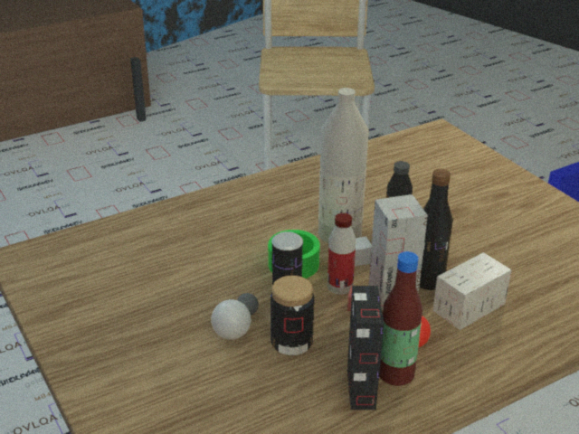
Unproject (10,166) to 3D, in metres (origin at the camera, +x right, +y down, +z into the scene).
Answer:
(-1.184, -0.213, 3.567)

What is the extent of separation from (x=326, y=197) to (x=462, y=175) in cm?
42.3

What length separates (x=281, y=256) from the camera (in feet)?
4.684

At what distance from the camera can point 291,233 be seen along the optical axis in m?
1.452

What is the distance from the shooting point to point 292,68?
331.1cm

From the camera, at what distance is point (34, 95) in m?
3.722

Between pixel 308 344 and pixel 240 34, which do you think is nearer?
pixel 308 344

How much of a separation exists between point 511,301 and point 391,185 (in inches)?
12.25

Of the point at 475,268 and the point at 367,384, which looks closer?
the point at 367,384

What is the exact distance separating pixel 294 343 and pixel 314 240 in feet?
0.895

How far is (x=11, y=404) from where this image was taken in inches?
95.68

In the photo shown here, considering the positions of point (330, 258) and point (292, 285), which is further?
point (330, 258)

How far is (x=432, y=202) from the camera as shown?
145.6cm

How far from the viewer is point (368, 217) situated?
5.705 feet

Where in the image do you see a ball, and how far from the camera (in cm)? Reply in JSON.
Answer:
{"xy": [249, 302], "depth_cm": 145.2}

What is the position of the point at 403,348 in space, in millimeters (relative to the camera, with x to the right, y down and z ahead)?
(176, 202, 1291)

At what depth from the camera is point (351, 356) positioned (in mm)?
1279

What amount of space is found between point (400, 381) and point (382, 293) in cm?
18.8
